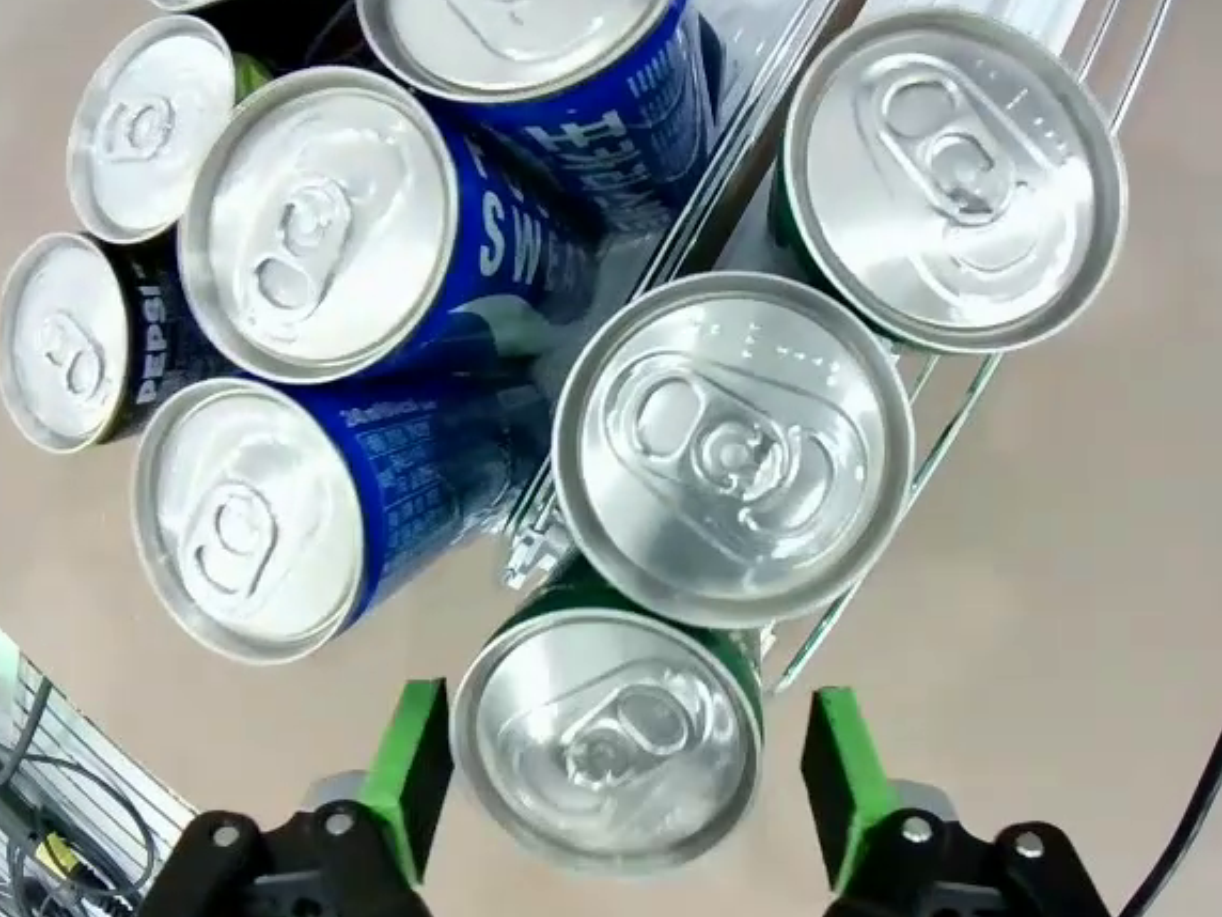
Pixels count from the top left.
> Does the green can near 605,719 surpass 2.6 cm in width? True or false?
true
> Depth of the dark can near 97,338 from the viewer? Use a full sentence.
In this image, the depth of the dark can near 97,338 is roughly 14.0 cm.
